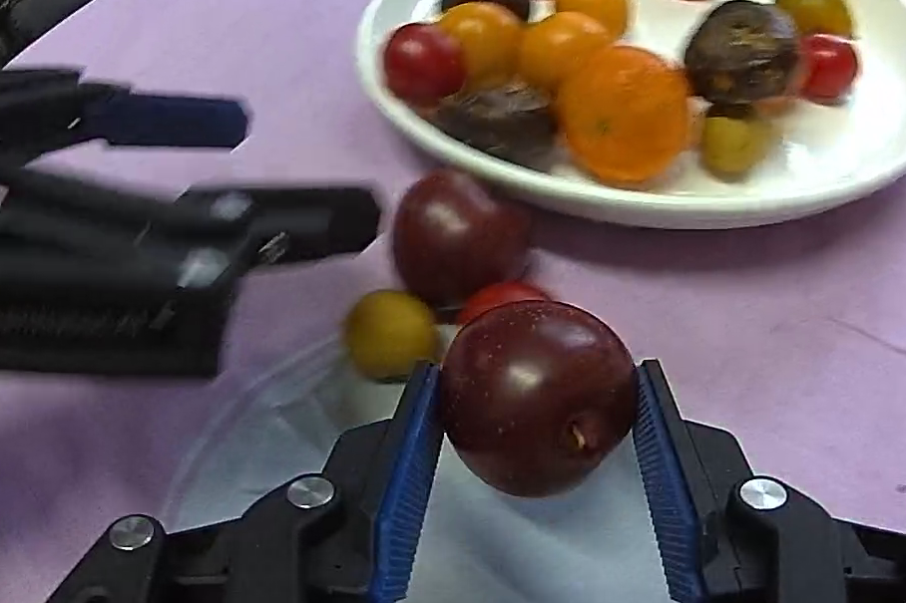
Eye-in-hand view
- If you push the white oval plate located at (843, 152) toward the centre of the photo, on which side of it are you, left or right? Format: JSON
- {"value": "right"}
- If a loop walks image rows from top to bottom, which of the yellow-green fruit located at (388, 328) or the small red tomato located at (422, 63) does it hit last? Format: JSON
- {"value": "the yellow-green fruit"}
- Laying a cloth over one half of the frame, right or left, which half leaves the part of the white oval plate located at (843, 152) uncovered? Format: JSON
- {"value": "left"}
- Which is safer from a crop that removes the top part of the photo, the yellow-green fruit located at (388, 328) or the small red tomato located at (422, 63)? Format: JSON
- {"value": "the yellow-green fruit"}
